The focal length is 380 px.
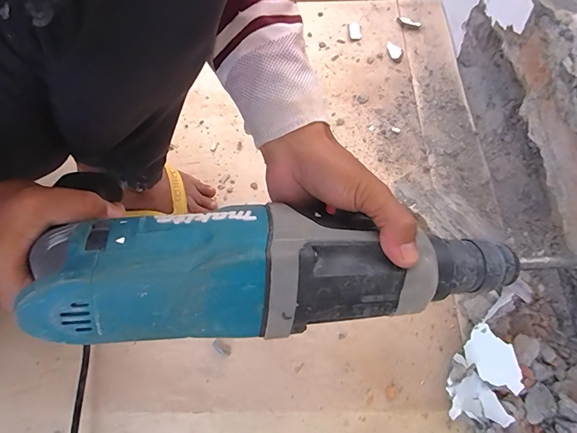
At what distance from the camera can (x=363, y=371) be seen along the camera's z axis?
0.434 meters

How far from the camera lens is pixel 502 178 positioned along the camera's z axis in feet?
1.757

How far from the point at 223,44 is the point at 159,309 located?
0.208 metres

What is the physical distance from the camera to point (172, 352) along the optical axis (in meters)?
0.448

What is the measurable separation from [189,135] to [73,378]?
0.363 metres

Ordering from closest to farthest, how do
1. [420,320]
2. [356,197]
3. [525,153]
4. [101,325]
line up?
[101,325]
[356,197]
[420,320]
[525,153]

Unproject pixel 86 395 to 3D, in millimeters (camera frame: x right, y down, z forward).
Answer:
(-228, 202, 427)

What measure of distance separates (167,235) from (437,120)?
500 millimetres

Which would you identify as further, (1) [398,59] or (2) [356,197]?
(1) [398,59]

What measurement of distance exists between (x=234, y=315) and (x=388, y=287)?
10.0 cm

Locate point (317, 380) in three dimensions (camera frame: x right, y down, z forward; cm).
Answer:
(3.3, 18.8, 43.3)

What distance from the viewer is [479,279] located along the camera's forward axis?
281 millimetres

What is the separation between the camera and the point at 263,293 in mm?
223

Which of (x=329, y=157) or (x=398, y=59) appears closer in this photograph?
(x=329, y=157)

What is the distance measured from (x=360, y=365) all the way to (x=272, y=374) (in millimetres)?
103

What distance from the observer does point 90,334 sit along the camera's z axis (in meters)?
0.210

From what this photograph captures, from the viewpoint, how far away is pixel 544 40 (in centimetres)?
43.0

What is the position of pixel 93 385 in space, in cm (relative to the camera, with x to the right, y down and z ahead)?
(-22.3, 19.3, 43.3)

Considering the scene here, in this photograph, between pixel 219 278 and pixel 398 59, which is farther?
pixel 398 59

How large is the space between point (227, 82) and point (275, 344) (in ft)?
0.992

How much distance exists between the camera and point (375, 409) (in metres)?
0.418

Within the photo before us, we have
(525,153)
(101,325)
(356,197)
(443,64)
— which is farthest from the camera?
(443,64)

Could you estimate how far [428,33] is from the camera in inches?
26.28
